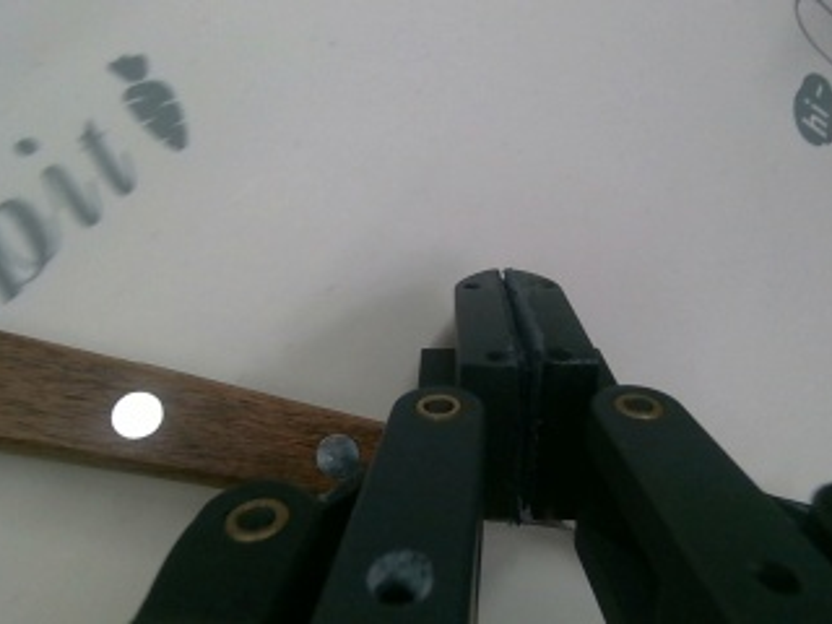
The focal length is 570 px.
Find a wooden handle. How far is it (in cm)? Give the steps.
Position in the image: (50, 391)
Edge pixels: (117, 467), (138, 365)
Size in pixels = sqrt((138 - 117)^2 + (467 - 365)^2) = 104 px
Actual size ≈ 1.5 cm
Depth = focal length * actual size / size in pixels = 570 * 1.5 / 104 = 8.2 cm
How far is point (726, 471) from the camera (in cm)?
6.1
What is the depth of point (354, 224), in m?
0.111
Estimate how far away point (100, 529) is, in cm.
8.3
